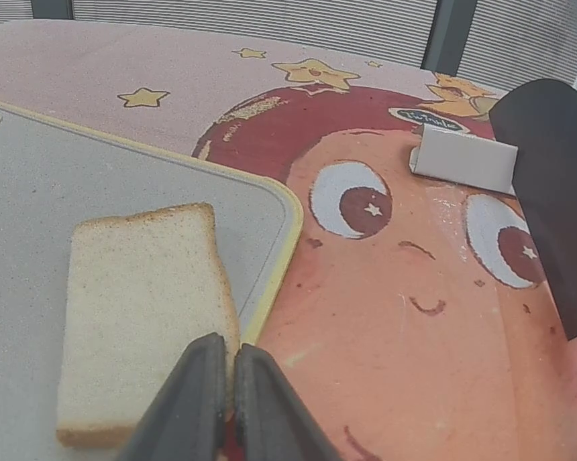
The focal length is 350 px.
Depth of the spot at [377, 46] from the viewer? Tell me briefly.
About 102.1 cm.
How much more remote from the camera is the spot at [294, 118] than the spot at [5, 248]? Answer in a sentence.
Depth difference is 12.0 cm.
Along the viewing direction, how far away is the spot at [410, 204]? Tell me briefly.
Around 17.6 cm.
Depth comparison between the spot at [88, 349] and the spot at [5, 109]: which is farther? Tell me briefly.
the spot at [5, 109]
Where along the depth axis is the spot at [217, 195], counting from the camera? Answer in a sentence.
The camera is 15.4 cm from the spot at [217, 195].
